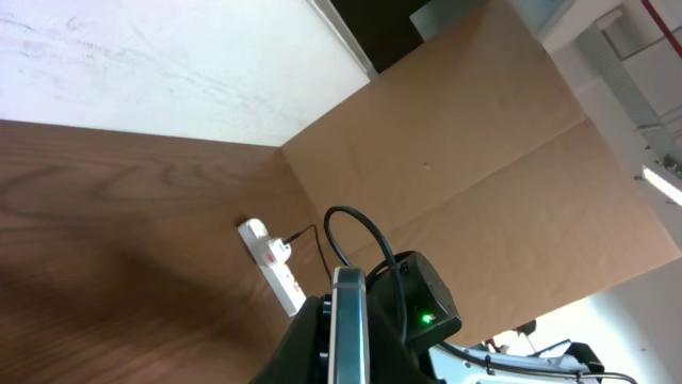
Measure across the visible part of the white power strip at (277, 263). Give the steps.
Actual size ≈ 5.7 cm
Endpoints: (263, 272), (288, 257)
Size in pixels = √((288 − 263)² + (272 − 257)²) = 29 px
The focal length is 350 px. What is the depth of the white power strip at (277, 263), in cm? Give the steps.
Depth = focal length × actual size / size in pixels = 350 × 5.7 / 29 = 68.8 cm
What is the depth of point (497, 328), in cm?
95.5
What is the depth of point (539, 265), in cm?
91.4
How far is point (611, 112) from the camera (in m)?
2.873
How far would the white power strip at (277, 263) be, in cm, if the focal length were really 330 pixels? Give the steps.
Depth = focal length × actual size / size in pixels = 330 × 5.7 / 29 = 64.9 cm
